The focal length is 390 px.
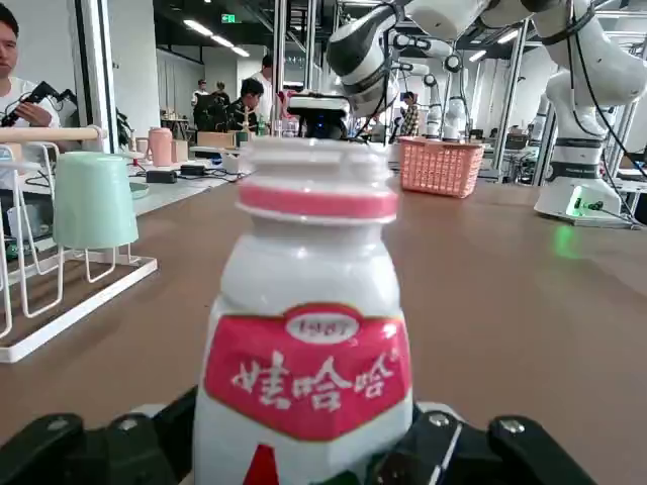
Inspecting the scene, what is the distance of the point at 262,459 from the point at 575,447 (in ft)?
0.915

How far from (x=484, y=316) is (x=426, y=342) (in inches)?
4.21

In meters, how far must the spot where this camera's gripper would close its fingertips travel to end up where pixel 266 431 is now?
0.071

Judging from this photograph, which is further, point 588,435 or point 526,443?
point 588,435

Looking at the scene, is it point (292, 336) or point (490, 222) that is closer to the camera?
point (292, 336)

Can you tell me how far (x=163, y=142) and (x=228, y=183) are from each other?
1.809ft

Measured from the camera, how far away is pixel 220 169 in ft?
5.038

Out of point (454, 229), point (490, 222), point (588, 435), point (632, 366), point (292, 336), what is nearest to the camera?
point (292, 336)

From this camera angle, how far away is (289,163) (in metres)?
0.086

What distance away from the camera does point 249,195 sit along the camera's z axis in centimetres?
8.7

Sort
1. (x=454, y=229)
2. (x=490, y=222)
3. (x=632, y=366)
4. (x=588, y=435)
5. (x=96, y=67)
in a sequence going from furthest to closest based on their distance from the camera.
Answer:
1. (x=490, y=222)
2. (x=454, y=229)
3. (x=96, y=67)
4. (x=632, y=366)
5. (x=588, y=435)

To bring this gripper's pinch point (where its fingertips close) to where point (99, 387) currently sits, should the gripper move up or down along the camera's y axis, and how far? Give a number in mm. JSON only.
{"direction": "down", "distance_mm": 56}

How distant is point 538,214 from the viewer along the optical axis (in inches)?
42.20

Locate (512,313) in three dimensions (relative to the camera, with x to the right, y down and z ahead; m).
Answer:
(0.224, 0.079, 0.468)

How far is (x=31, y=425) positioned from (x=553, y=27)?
3.522 ft

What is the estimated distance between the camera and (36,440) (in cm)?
9.3

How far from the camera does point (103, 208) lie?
36.5 cm

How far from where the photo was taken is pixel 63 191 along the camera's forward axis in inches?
14.01

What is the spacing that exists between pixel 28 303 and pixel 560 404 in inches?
20.49

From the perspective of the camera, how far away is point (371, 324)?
0.291 feet

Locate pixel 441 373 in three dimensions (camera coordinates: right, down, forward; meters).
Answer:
(0.102, 0.111, 0.345)

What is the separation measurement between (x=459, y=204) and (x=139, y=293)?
94.2cm

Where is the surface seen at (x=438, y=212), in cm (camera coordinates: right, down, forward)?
(29.2, -9.2, 101.6)

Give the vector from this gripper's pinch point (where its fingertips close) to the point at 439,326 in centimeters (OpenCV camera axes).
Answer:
(13.2, 3.5, 27.0)

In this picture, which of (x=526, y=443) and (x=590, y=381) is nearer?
(x=526, y=443)

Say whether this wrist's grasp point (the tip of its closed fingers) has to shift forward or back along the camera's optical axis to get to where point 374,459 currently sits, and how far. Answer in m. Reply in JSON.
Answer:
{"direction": "back", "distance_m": 0.061}

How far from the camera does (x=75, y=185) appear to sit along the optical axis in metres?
0.353
